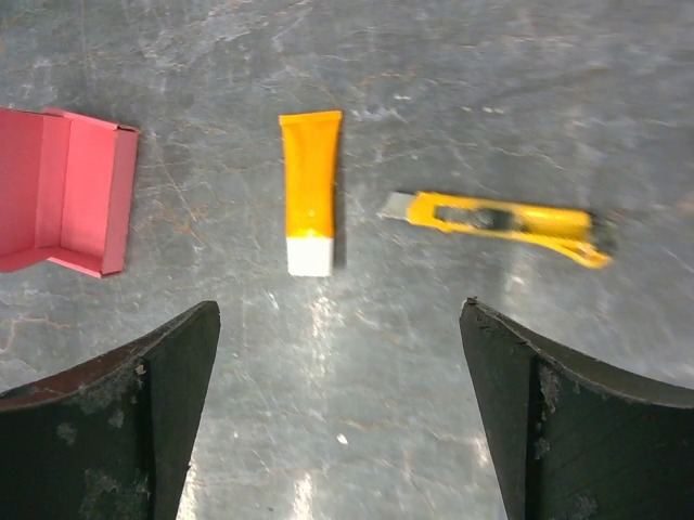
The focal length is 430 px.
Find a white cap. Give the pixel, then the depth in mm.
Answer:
(310, 258), 303 mm

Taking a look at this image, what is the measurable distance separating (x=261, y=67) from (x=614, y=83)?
0.776 feet

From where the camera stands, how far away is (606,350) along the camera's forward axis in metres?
0.27

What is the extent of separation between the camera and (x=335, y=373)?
1.090 feet

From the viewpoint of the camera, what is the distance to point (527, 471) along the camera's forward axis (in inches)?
3.84

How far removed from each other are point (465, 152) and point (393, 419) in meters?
0.20

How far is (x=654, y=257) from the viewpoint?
0.849ft

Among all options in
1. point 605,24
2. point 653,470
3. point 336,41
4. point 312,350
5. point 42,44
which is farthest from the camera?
point 42,44

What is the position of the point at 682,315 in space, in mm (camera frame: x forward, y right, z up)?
(258, 208, -34)

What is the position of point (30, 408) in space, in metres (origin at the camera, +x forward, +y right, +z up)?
(0.063, -0.047, -0.022)

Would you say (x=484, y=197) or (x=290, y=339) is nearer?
(x=484, y=197)

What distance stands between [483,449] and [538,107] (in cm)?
23.8

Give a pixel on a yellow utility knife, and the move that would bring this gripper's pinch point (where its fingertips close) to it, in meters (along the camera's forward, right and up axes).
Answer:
(499, 220), offset (0.122, 0.101, 0.044)

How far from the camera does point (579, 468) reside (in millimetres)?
76

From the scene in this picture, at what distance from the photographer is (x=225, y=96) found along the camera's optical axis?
32.8 centimetres

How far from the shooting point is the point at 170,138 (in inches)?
13.68

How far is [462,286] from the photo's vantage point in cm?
29.5

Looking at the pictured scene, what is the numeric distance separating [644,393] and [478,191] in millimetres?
228

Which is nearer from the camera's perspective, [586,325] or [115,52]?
[586,325]
